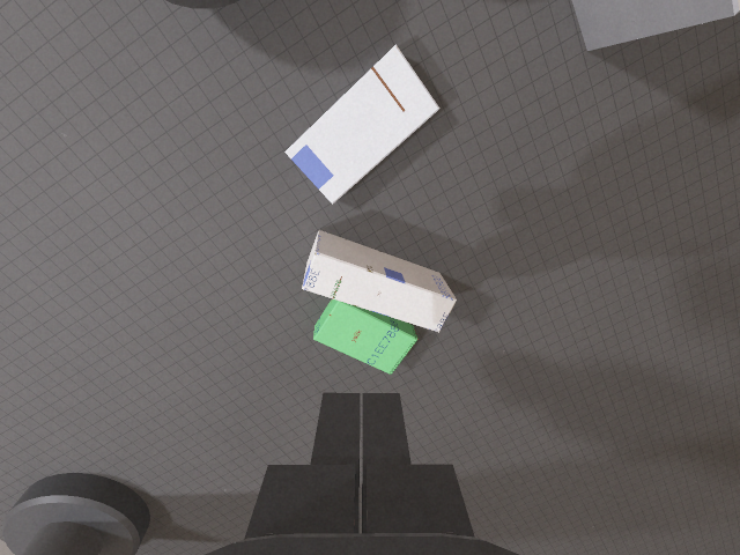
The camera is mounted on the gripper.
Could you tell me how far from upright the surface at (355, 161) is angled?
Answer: ~90°
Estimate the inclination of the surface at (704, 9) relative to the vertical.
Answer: ~0°
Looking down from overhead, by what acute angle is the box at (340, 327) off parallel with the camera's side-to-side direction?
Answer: ~32°
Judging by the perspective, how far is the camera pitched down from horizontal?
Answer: ~65°
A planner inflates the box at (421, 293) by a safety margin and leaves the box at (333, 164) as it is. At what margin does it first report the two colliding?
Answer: ~1.9 cm
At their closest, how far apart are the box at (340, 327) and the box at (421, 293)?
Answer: ~0.9 cm
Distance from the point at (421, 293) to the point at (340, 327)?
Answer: ~5.5 cm
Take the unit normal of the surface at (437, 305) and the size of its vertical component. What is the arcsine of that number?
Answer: ~90°
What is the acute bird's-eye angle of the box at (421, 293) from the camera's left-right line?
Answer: ~22°
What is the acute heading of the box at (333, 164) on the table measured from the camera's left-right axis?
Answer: ~40°
